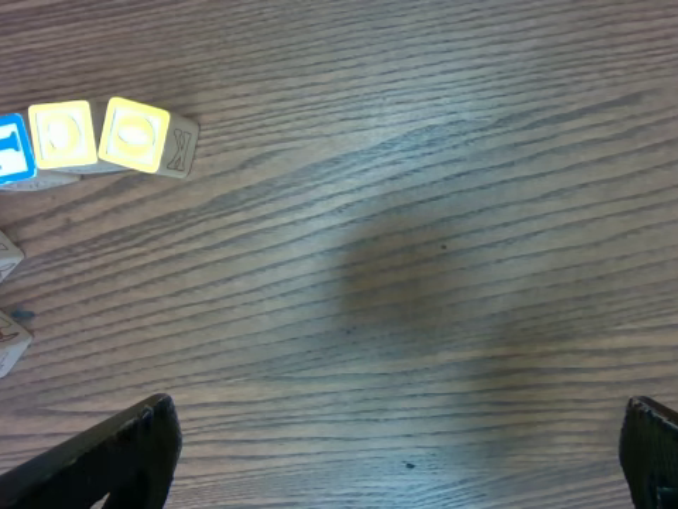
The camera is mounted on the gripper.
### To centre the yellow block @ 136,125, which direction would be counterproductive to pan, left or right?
right

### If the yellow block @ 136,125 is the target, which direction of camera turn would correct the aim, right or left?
left

